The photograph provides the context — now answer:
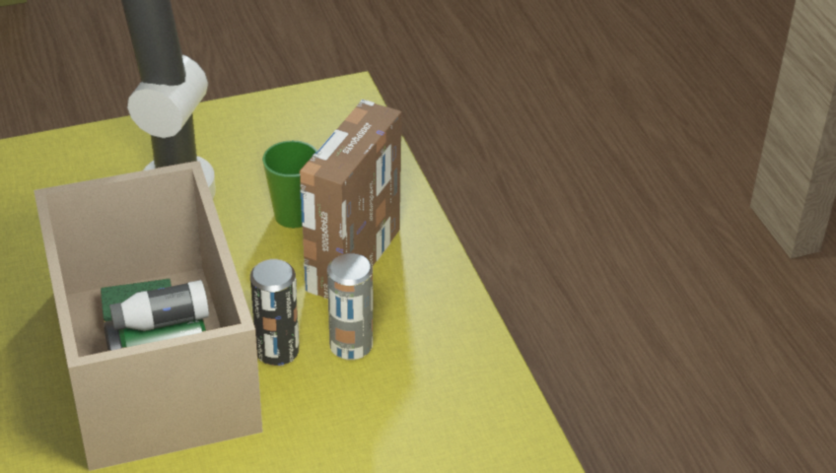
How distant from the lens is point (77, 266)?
1869 millimetres

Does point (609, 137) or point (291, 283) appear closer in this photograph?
point (291, 283)

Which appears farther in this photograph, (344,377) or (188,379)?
(344,377)

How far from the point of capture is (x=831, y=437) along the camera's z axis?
2770 mm

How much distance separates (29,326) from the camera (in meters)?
1.856

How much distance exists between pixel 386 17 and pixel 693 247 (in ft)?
3.500

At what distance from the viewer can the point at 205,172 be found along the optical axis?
6.655ft

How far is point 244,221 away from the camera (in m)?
2.010

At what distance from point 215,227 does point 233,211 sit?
28.0 cm

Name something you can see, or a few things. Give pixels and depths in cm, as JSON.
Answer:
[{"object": "box", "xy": [352, 192], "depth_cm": 180.1}, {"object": "cup", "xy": [287, 179], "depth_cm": 193.1}]

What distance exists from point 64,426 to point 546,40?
2207 mm

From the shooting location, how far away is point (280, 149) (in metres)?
1.982

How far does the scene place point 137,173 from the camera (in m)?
1.814

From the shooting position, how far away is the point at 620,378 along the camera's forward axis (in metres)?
2.868

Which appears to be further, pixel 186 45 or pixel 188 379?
pixel 186 45

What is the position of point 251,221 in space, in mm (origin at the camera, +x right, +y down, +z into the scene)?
(-222, -20, 2010)

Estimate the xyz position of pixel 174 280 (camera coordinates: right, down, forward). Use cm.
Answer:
(-31.0, 5.6, 191.8)

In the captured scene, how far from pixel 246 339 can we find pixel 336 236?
0.238 meters
